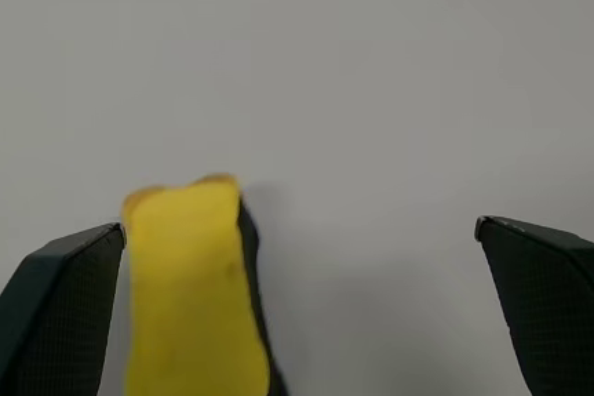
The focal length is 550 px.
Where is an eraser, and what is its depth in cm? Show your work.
Pixel: (196, 312)
Edges: (131, 329), (261, 304)
Size in pixels = sqrt((261 - 131)^2 + (329 - 304)^2) = 132 px
Actual size ≈ 3.3 cm
Distance = focal length * actual size / size in pixels = 550 * 3.3 / 132 = 13.8 cm
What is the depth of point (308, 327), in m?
0.15
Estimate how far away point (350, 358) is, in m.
0.14
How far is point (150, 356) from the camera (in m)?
0.13
